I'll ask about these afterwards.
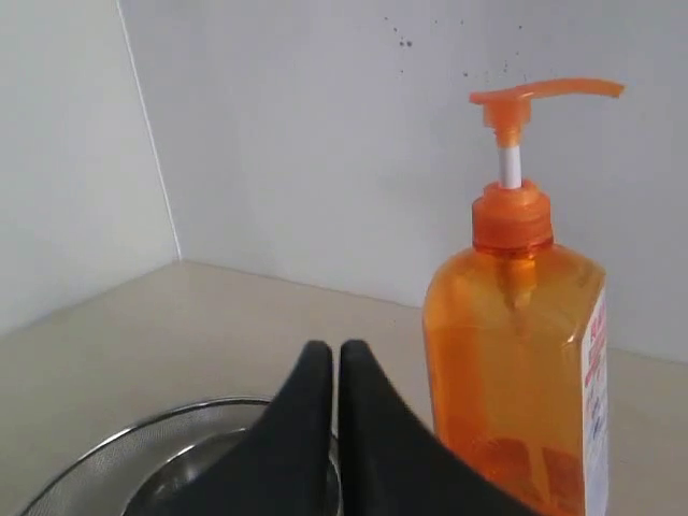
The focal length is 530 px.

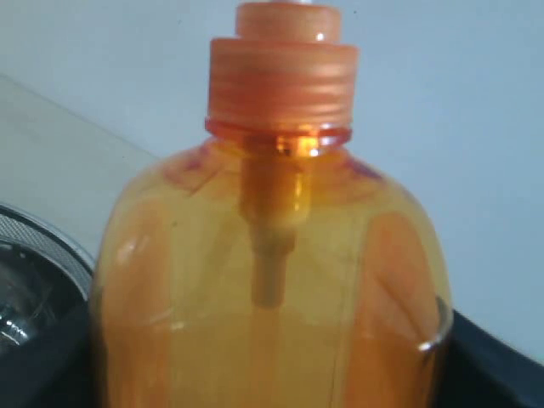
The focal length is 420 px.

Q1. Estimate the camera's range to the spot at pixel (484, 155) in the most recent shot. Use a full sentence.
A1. In camera coordinates, the spot at pixel (484, 155) in the most recent shot has a depth of 17.1 inches.

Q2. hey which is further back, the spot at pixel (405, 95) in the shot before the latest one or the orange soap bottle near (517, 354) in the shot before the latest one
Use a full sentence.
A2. When the spot at pixel (405, 95) in the shot before the latest one and the orange soap bottle near (517, 354) in the shot before the latest one are compared by camera distance, the farther is the spot at pixel (405, 95) in the shot before the latest one.

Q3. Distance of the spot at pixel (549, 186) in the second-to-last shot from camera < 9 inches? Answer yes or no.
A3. No.

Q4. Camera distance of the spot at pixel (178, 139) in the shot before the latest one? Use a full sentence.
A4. The spot at pixel (178, 139) in the shot before the latest one has a depth from the camera of 32.5 inches.

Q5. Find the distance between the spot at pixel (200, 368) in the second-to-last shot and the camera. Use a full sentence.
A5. The camera is separated from the spot at pixel (200, 368) in the second-to-last shot by 23.4 inches.

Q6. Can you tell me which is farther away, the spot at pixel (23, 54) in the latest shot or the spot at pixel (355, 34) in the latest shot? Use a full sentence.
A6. Between the spot at pixel (23, 54) in the latest shot and the spot at pixel (355, 34) in the latest shot, the greater distance from the camera belongs to the spot at pixel (23, 54) in the latest shot.

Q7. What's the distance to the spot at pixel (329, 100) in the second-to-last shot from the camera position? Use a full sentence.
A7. The photo places the spot at pixel (329, 100) in the second-to-last shot at a depth of 24.4 inches.

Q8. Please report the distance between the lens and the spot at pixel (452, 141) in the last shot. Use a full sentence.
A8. Relative to the camera, the spot at pixel (452, 141) in the last shot sits at a depth of 17.2 inches.

